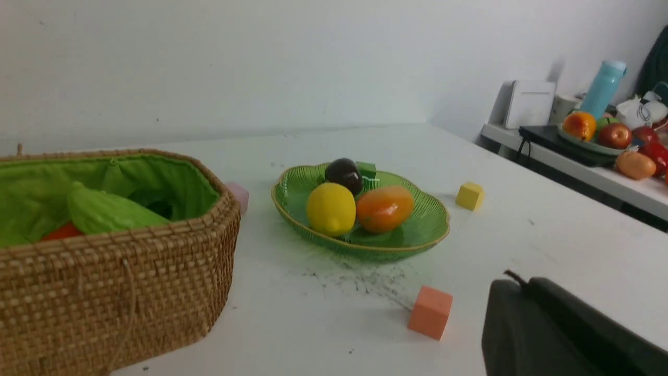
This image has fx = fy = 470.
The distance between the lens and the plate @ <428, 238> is 61.4 centimetres.
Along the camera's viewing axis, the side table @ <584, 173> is 111.7 centimetres out.
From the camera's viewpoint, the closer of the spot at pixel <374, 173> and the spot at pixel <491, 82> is the spot at pixel <374, 173>.
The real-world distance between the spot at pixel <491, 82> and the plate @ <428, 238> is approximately 77.4 centimetres.
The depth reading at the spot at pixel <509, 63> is 124.6 centimetres.
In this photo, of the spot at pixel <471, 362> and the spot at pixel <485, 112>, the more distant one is the spot at pixel <485, 112>.
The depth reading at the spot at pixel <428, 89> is 111.5 centimetres.
